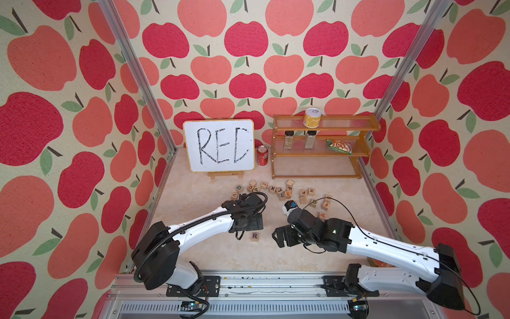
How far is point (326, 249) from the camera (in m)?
0.54
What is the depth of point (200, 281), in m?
0.66
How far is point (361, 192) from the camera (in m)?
1.04
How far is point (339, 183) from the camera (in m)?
1.07
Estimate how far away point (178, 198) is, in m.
1.00
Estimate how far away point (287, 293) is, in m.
0.74
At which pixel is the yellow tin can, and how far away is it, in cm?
(311, 120), 88.3 cm
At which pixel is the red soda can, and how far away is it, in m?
(262, 152), 1.069 m
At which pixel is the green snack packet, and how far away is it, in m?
(343, 147), 0.952 m
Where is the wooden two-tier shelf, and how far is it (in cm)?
(334, 149), 96.5 cm
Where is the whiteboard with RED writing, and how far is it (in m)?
(215, 145), 0.992 m
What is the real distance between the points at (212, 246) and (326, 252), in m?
0.49
